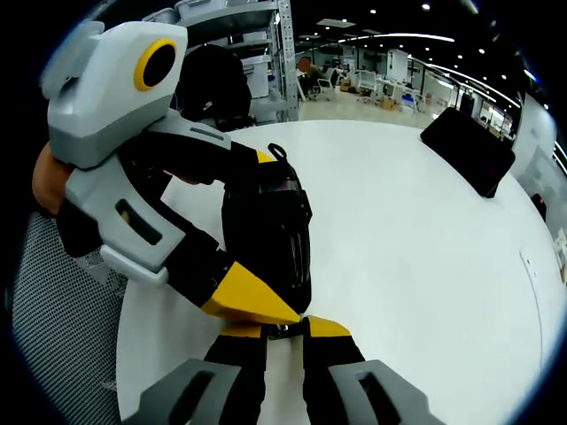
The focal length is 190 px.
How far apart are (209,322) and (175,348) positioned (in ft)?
0.14

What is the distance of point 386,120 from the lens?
7.732 ft

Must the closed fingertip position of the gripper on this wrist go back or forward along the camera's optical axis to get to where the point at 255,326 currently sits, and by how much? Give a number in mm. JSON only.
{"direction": "back", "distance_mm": 34}

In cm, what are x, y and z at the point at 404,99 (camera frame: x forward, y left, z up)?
(276.0, -257.7, 272.9)

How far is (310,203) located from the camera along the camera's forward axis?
0.722ft

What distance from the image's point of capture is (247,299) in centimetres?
8.2

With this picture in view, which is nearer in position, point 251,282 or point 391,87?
point 251,282

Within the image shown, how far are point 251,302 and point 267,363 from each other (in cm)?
7.1

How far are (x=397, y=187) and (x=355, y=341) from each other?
0.21 meters

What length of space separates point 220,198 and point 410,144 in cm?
40.7

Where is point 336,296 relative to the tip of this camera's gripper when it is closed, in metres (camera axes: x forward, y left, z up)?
(0.019, -0.038, 0.003)

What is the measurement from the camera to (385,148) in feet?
1.01

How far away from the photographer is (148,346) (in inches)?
4.47

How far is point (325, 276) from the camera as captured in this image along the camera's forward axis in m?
0.16

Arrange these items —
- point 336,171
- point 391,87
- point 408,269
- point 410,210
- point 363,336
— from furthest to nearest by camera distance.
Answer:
point 391,87, point 336,171, point 410,210, point 408,269, point 363,336

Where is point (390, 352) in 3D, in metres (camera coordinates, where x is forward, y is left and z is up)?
(0.103, -0.081, -0.098)

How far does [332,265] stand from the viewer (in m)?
0.16

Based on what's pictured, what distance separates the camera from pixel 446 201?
0.20 metres

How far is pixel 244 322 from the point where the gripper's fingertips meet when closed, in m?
0.04

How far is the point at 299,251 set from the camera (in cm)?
11.0

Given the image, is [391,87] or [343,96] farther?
[343,96]

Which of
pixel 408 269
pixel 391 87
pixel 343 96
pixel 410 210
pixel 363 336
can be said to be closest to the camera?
pixel 363 336

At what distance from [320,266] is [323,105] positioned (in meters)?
3.56

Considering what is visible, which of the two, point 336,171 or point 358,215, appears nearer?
point 358,215

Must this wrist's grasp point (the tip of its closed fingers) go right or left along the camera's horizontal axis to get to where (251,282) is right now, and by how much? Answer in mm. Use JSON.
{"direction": "left", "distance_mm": 20}

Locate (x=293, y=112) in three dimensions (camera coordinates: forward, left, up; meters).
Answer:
(0.811, -0.042, 0.565)

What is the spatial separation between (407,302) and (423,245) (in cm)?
7.1
